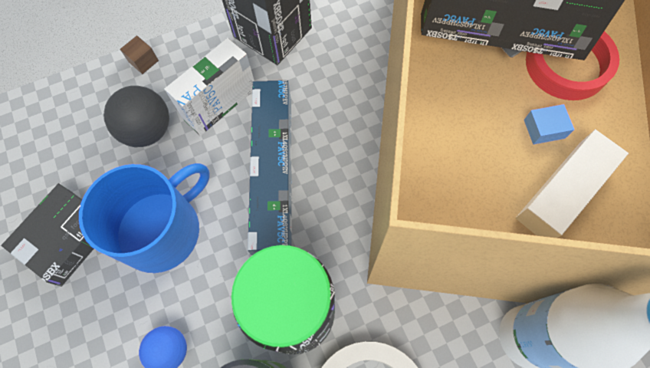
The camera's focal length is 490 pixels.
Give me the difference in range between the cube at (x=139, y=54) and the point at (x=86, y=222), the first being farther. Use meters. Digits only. 0.118
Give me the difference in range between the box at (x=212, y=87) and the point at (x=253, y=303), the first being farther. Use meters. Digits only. 0.148
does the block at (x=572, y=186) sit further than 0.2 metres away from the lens Yes.
